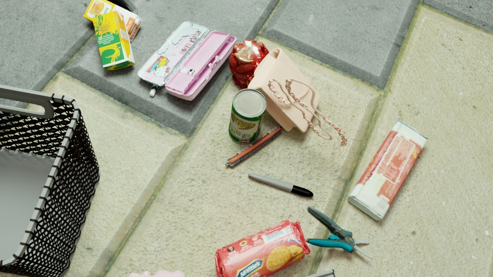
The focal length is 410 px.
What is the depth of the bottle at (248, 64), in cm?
90.8
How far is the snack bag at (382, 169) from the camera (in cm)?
86.6
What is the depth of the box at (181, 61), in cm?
93.1
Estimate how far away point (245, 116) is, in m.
0.81
